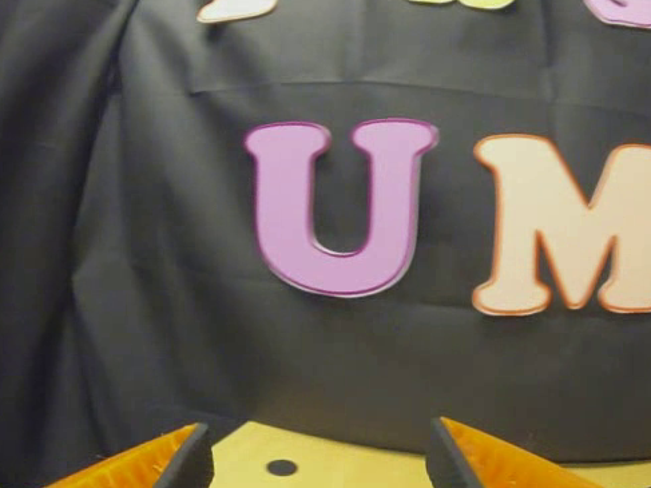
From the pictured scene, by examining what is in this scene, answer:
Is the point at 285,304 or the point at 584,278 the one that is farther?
the point at 285,304

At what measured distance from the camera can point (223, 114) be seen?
0.73 meters

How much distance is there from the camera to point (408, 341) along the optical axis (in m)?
0.64

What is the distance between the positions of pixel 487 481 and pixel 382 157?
57.1 cm

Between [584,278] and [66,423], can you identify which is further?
[66,423]

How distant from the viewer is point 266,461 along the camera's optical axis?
2.022ft

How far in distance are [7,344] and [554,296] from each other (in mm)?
948

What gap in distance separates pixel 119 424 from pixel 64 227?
0.50 m

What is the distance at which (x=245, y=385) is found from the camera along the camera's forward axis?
74.4cm

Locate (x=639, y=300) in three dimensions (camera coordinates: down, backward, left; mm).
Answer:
(98, -530, -488)

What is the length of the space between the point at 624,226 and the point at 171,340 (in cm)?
83.3

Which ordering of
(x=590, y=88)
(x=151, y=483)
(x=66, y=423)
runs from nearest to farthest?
(x=151, y=483) → (x=590, y=88) → (x=66, y=423)

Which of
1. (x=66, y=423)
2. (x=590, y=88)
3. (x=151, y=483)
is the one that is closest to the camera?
(x=151, y=483)

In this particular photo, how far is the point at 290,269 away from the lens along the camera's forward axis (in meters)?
0.69

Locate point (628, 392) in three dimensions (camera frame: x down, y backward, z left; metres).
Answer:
(0.274, -0.531, -0.497)

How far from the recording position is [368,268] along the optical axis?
0.65m

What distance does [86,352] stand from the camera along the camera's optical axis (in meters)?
0.78

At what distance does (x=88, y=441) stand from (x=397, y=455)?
2.165 ft

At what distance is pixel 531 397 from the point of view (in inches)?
23.17

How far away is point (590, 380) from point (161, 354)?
2.619 ft

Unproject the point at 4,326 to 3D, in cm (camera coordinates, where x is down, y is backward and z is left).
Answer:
(17.5, -62.0, 59.7)

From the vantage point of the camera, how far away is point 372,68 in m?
0.65

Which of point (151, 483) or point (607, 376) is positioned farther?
point (607, 376)
